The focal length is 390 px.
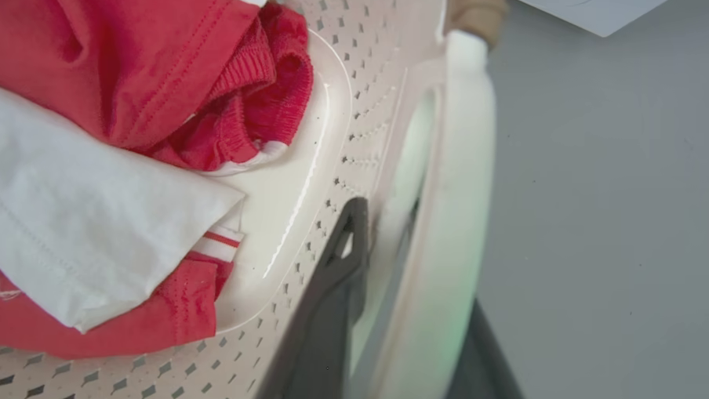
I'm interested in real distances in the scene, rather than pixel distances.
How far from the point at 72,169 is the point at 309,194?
0.385 feet

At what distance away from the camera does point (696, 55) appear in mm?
434

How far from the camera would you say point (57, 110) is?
18.3cm

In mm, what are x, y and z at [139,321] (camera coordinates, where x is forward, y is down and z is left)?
(204, 62, 109)

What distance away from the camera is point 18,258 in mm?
172

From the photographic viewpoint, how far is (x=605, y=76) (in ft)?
1.42

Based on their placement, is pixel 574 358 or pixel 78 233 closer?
pixel 78 233

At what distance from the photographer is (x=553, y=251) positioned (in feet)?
1.36

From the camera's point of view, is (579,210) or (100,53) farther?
(579,210)

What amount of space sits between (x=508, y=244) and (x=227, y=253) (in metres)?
0.30

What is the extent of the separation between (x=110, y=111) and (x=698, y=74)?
23.62 inches

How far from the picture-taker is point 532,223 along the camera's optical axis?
41.8 centimetres

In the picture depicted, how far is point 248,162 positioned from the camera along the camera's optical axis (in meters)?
0.23

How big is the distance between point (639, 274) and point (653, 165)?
128 mm

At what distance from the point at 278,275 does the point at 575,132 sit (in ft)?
1.23

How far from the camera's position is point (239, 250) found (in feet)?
0.77

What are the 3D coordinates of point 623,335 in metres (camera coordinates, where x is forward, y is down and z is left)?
(0.404, 0.150, -0.294)

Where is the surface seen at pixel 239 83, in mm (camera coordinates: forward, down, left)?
(208, -62, 61)

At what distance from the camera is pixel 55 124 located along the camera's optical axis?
0.18m

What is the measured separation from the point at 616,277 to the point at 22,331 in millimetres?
501

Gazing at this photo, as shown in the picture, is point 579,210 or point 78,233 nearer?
point 78,233
